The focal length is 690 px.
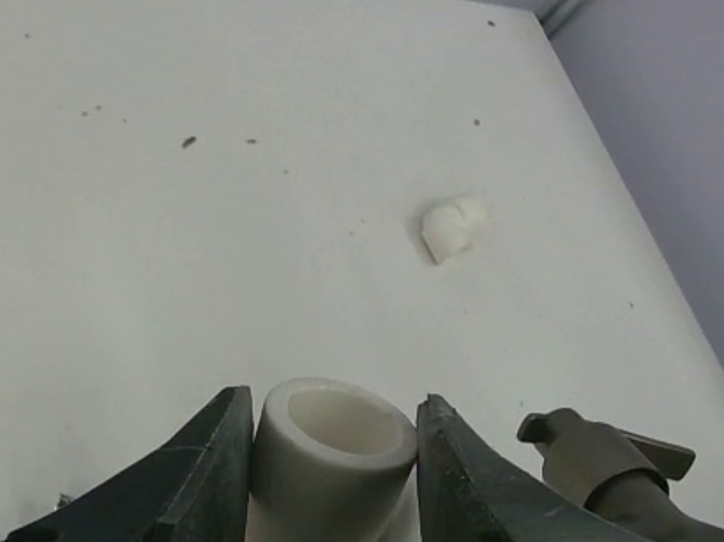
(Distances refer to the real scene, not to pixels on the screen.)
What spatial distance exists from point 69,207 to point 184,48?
0.183 m

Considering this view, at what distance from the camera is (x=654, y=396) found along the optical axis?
0.646 metres

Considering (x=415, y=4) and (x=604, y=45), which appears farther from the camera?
(x=604, y=45)

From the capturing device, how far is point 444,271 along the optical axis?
0.580 m

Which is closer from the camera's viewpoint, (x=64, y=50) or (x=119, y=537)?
(x=119, y=537)

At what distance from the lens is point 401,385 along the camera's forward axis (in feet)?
1.638

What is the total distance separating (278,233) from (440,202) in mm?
174

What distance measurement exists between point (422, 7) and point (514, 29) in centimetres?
14.1

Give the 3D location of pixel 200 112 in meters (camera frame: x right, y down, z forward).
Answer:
(-0.123, -0.120, 0.526)

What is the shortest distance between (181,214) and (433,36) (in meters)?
0.391

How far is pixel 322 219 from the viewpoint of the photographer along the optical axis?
0.537m

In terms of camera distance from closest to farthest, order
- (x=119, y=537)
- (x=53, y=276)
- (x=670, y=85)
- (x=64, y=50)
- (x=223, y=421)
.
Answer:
1. (x=119, y=537)
2. (x=223, y=421)
3. (x=53, y=276)
4. (x=64, y=50)
5. (x=670, y=85)

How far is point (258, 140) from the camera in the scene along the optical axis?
1.779ft

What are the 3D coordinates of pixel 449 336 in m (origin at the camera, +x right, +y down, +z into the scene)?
(0.068, 0.052, 0.547)

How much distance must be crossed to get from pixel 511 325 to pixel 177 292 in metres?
0.289

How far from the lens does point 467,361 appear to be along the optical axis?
545 millimetres

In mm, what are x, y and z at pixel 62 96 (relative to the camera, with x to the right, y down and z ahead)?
(-204, -119, 469)

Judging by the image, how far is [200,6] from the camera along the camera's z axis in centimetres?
58.1

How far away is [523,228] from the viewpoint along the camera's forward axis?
66.4 centimetres

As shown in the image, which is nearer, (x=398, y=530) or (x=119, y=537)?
(x=119, y=537)

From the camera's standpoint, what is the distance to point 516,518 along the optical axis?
8.1 centimetres

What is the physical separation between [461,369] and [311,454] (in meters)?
0.424

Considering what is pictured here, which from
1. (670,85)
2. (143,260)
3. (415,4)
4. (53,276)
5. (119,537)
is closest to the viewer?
(119,537)
